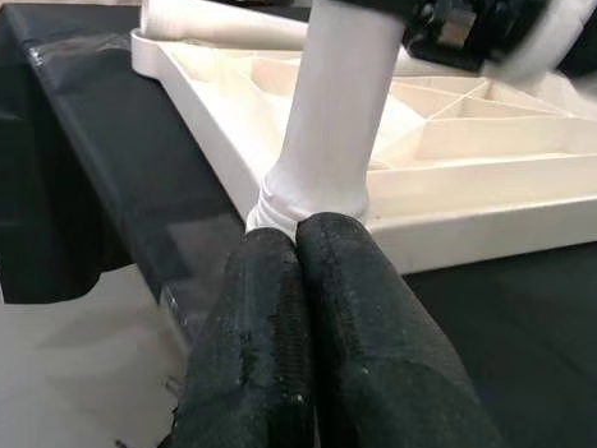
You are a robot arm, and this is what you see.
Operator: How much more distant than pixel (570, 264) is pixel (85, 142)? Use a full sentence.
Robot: The distance from the camera to pixel (85, 142) minus the distance to pixel (570, 264) comes out to 5.3 centimetres.
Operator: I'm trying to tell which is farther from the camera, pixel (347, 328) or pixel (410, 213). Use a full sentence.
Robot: Of the two, pixel (347, 328) and pixel (410, 213), the farther is pixel (410, 213).
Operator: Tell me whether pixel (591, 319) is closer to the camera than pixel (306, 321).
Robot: no
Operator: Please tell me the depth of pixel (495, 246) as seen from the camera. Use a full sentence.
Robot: By my estimate, pixel (495, 246) is 29.6 centimetres from the camera.
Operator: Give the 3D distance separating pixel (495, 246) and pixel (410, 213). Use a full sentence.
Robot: Pixel (495, 246) and pixel (410, 213) sit about 6.3 centimetres from each other.
